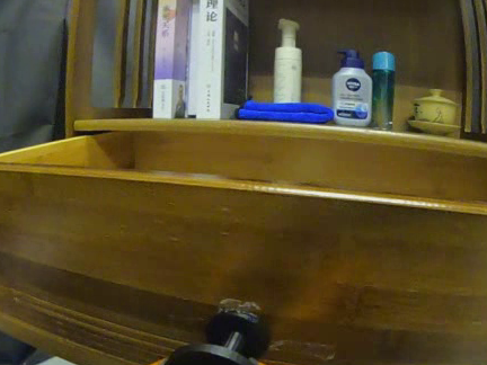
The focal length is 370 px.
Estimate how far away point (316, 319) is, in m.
0.16
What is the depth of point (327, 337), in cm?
15.8
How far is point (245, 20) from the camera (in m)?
0.55
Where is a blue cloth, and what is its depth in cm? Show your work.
Location: (268, 112)
Opposite edges: (239, 109), (333, 114)
Apparent size = sqrt((333 - 239)**2 + (114 - 109)**2) = 94 px
Actual size ~ 13.2 cm
Depth = focal length * actual size / apparent size = 370 * 13.2 / 94 = 52.0 cm
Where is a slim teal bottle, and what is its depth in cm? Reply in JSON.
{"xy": [383, 61], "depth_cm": 47.1}
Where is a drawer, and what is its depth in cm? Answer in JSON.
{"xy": [404, 339], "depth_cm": 14.8}
